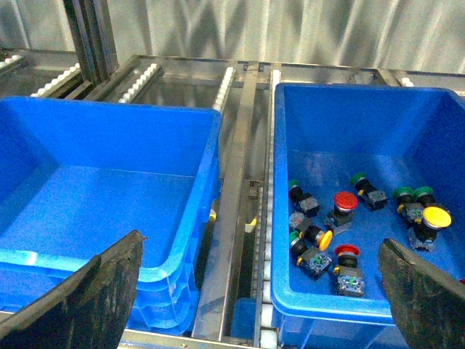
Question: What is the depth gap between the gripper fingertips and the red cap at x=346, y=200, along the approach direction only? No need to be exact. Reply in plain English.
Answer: 14 inches from the fingertips.

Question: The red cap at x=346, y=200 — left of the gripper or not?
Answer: no

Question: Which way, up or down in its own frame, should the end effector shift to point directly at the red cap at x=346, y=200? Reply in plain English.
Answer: Shift down.

